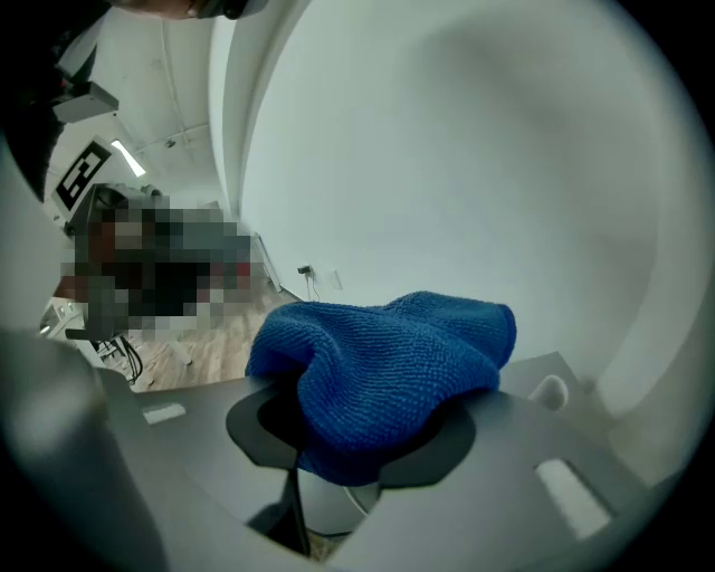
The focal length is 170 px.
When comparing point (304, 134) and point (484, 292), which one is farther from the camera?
point (304, 134)

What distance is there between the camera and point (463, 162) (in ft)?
0.672

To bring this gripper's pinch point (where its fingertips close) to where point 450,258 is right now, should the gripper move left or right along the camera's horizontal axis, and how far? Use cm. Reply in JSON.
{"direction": "right", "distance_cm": 18.7}

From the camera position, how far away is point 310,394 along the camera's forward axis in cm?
6.5

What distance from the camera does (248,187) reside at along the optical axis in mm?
1339

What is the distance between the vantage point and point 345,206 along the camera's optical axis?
46.4 cm

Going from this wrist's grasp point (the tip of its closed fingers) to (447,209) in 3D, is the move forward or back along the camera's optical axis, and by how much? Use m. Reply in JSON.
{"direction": "forward", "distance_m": 0.158}

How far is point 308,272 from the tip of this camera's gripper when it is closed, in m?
0.827

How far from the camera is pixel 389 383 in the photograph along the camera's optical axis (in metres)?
0.064

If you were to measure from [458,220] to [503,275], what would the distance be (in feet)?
0.402

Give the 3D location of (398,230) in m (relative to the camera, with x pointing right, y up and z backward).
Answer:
(0.092, 0.121, -0.369)

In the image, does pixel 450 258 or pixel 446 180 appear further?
pixel 450 258

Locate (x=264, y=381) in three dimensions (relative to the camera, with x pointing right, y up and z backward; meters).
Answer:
(-0.046, -0.048, -0.070)

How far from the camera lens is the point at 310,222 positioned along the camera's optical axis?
674 mm

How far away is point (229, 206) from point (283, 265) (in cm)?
215.5

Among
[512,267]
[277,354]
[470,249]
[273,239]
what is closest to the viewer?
[277,354]

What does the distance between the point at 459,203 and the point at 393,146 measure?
0.169m

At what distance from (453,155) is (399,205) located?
14.4 centimetres

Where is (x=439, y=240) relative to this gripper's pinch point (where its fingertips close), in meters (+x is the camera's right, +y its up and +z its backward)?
(0.166, 0.137, -0.198)

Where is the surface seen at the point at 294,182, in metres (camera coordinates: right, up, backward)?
(-0.270, 0.432, -0.633)

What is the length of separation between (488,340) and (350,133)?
1.536ft

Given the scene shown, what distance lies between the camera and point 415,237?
0.344 metres

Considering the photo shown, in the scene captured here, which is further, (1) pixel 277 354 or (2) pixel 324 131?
(2) pixel 324 131

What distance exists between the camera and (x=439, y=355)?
0.065 metres

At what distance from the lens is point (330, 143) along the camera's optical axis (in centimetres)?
38.5

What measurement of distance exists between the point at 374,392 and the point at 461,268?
0.309 metres

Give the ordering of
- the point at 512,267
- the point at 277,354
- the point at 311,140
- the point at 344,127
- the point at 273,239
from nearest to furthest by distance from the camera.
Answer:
1. the point at 277,354
2. the point at 512,267
3. the point at 344,127
4. the point at 311,140
5. the point at 273,239
